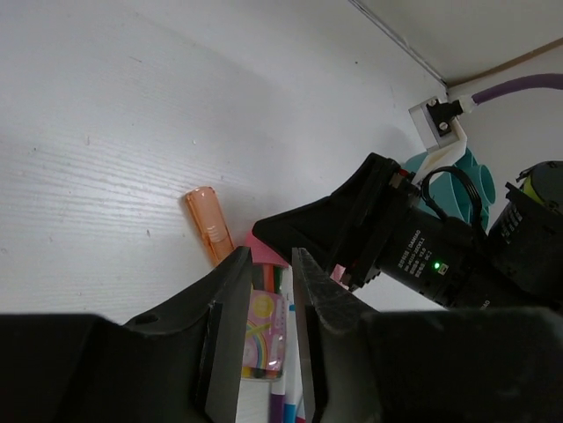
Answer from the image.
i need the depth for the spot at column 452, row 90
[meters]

approx. 0.871 meters

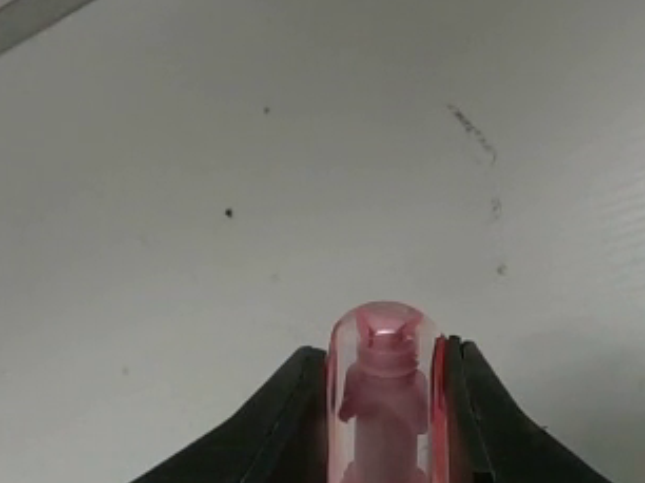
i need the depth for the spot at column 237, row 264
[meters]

approx. 0.339 meters

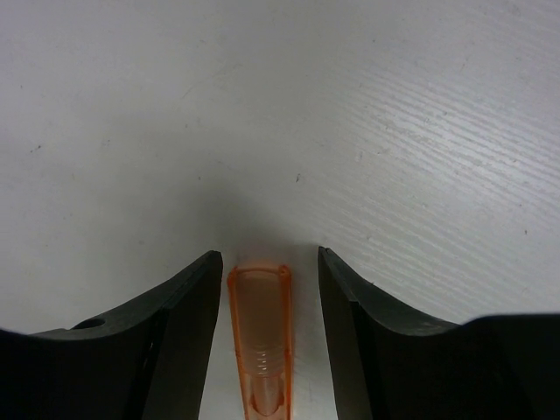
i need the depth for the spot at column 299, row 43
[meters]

approx. 0.140 meters

